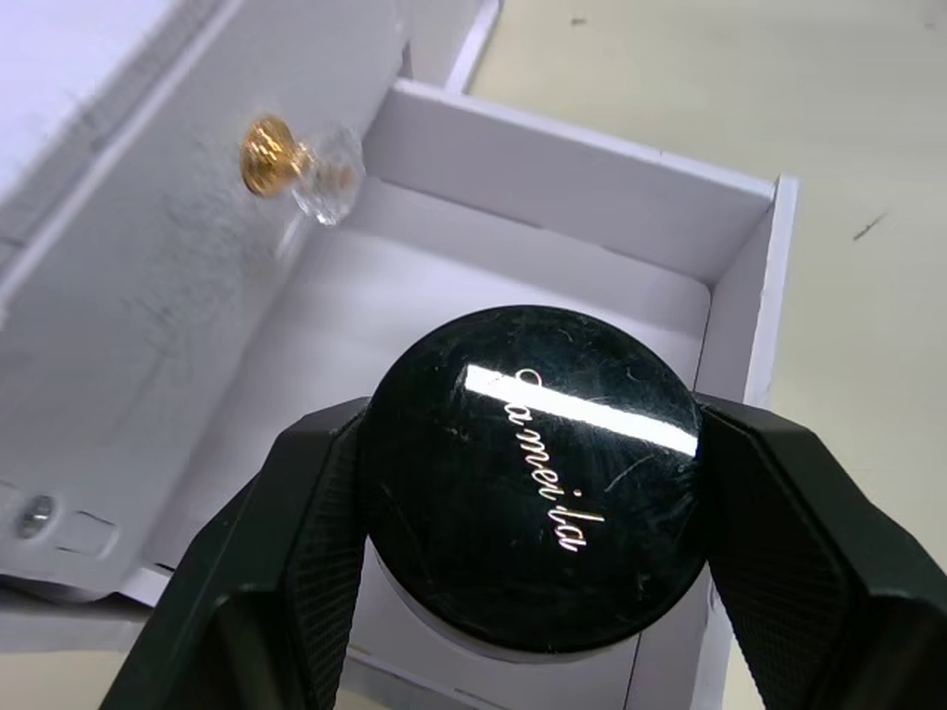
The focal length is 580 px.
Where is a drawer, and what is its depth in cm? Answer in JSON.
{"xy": [136, 296], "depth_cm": 8.9}
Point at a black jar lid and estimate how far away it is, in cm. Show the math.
Position in the image: (530, 477)
Opposite edges: (522, 306), (539, 653)
Size in pixels = sqrt((539 - 522)^2 + (653 - 306)^2) = 347 px
Actual size: about 4.8 cm
Distance = focal length * actual size / size in pixels = 580 * 4.8 / 347 = 8.0 cm
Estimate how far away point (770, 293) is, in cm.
13.3
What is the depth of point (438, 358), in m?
0.085
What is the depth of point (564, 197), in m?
0.174
